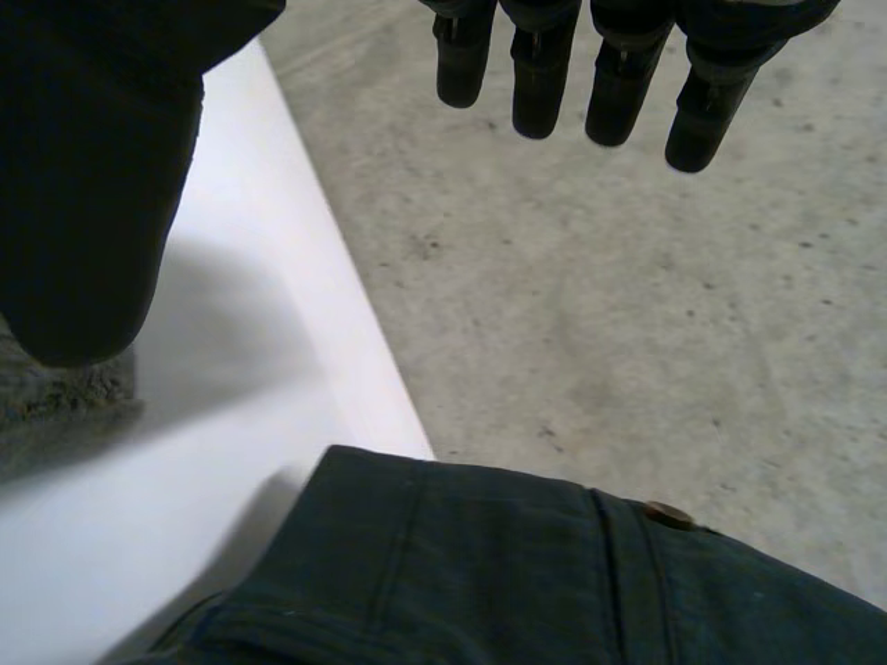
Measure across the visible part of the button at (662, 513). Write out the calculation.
True span ~ 1.6 cm
Endpoints: (643, 507), (694, 524)
Span in pixels = sqrt((694 - 643)**2 + (524 - 507)**2) = 54 px
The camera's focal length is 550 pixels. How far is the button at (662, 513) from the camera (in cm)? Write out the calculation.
Distance = focal length * true span / span in pixels = 550 * 1.6 / 54 = 16.3 cm
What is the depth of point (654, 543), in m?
0.16
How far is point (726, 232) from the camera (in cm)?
46.2
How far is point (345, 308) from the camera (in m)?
0.48
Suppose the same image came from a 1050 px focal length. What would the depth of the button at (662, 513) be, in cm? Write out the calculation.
Distance = focal length * true span / span in pixels = 1050 * 1.6 / 54 = 31.1 cm
